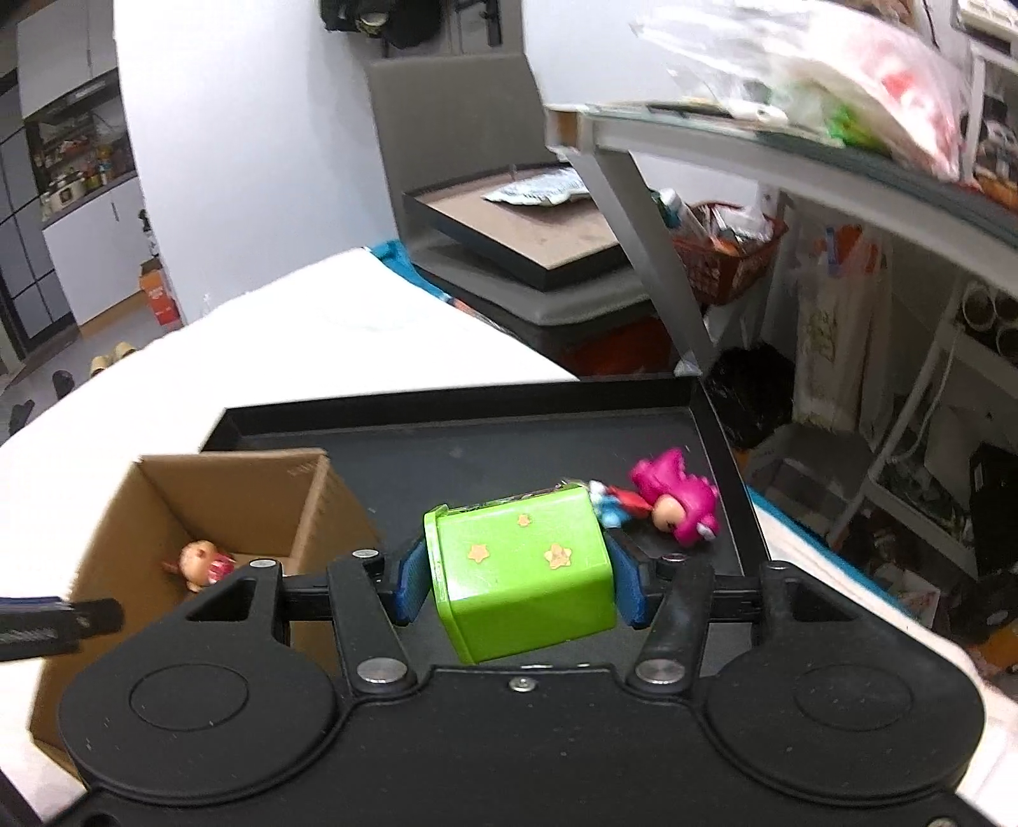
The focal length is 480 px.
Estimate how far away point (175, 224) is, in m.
1.080
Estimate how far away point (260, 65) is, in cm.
96.7
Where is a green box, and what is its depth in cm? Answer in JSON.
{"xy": [519, 565], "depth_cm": 10.8}
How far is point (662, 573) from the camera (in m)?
0.094
